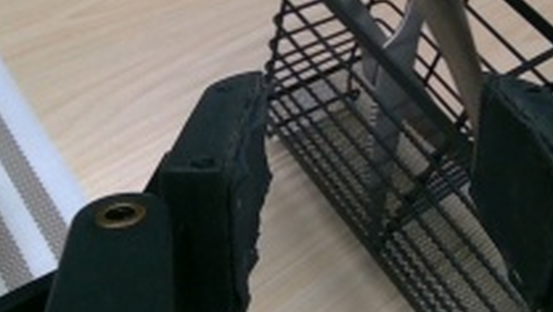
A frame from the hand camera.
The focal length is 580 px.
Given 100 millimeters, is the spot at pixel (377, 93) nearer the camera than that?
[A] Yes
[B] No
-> B
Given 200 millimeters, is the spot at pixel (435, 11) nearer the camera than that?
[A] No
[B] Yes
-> B
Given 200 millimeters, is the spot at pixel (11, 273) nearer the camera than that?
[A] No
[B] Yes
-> A
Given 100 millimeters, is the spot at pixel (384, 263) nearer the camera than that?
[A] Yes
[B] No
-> B
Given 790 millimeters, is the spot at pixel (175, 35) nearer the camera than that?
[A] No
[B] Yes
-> B
